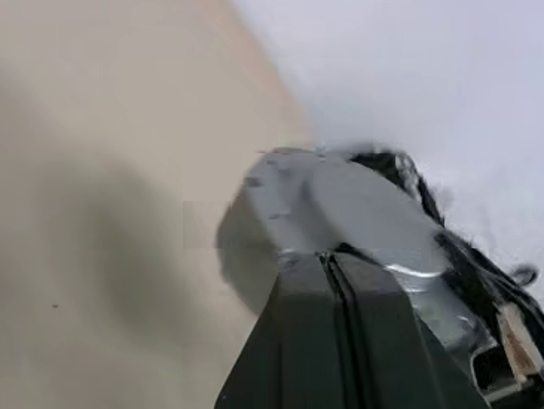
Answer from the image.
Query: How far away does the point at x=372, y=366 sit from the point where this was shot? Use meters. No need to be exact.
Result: 0.06 m
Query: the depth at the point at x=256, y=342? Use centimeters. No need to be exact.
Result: 7 cm
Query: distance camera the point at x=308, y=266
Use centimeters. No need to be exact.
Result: 9 cm
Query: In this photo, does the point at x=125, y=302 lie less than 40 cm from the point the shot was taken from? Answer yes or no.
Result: yes
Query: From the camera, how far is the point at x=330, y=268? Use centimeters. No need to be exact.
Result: 9 cm
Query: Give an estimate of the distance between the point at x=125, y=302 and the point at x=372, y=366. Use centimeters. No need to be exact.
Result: 18 cm
